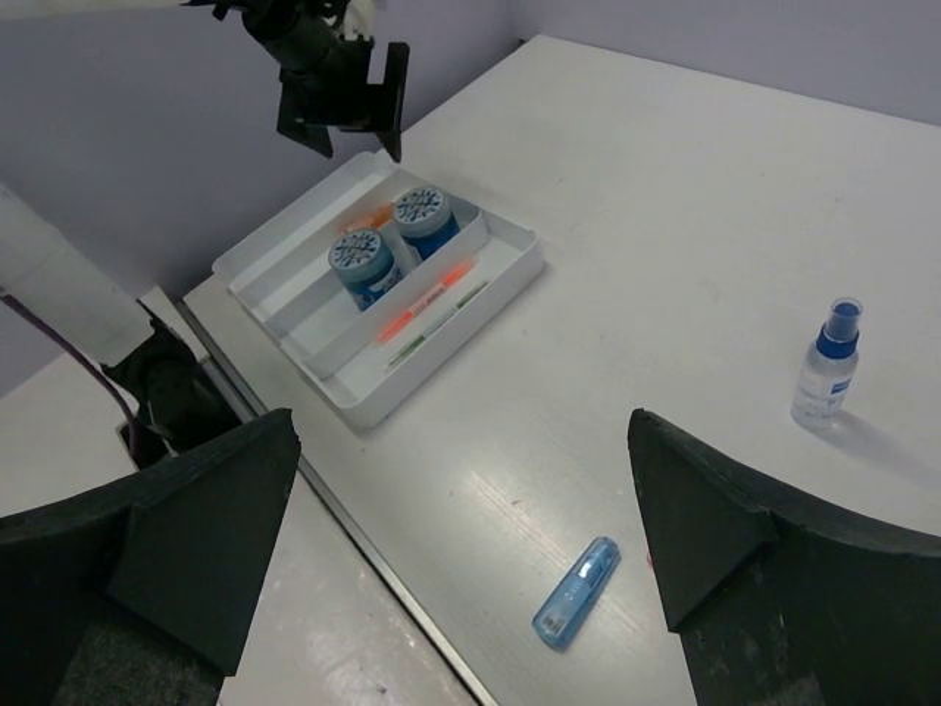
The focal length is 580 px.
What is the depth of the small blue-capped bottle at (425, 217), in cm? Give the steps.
Physical span ≈ 7.0 cm
Edge pixels: (406, 194), (446, 242)
Span in the image = √((446 - 406)² + (242 - 194)²) = 62 px
Distance from the camera = focal length × physical span / span in the image = 580 × 7.0 / 62 = 65.5 cm
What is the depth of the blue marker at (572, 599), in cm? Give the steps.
Physical span ≈ 8.6 cm
Edge pixels: (544, 641), (612, 540)
Span in the image = √((612 - 544)² + (641 - 540)²) = 122 px
Distance from the camera = focal length × physical span / span in the image = 580 × 8.6 / 122 = 40.9 cm
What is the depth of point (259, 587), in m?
0.124
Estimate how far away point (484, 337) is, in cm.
58.8
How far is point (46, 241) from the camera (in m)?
0.415
